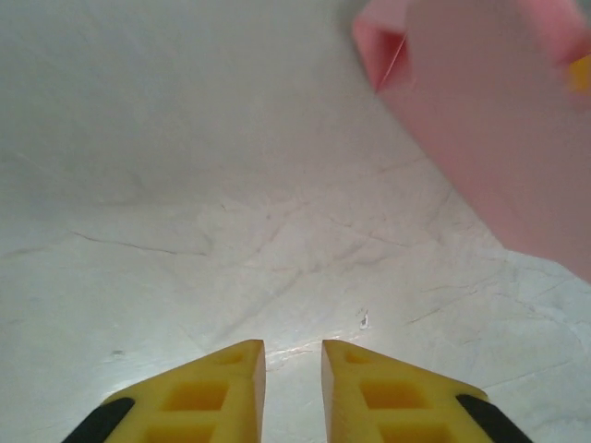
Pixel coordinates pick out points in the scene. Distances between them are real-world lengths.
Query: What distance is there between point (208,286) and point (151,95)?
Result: 3.8 in
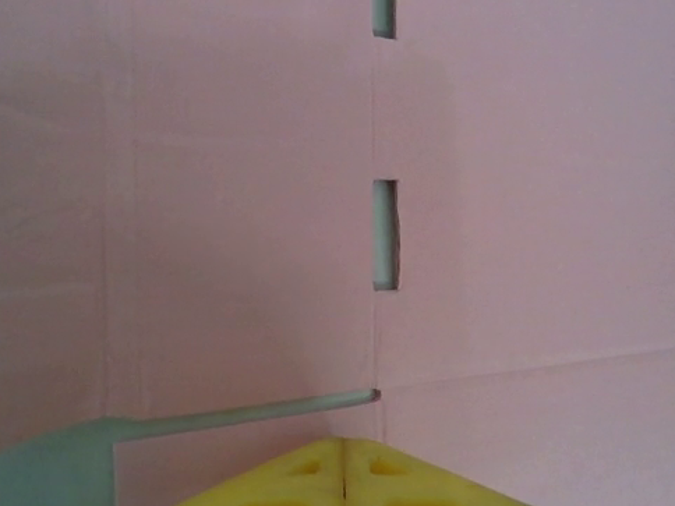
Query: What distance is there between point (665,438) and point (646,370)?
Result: 0.7 in
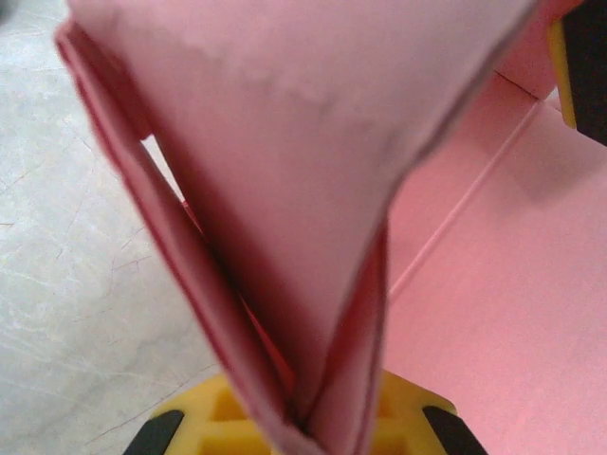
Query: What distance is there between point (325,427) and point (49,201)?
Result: 5.2 in
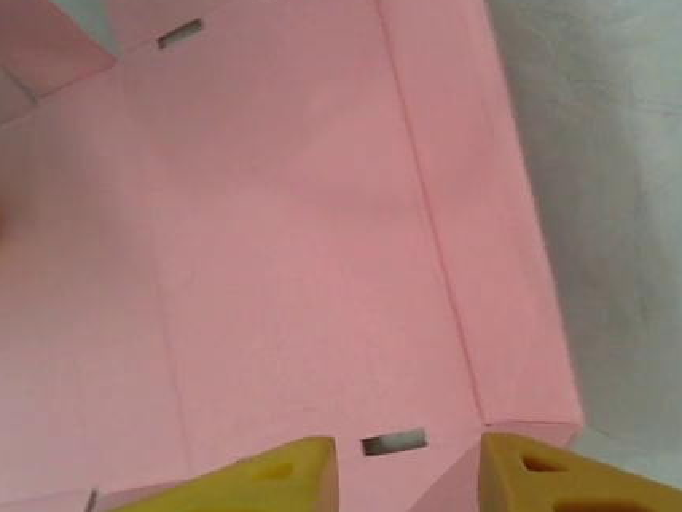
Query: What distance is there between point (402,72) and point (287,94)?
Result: 1.5 in
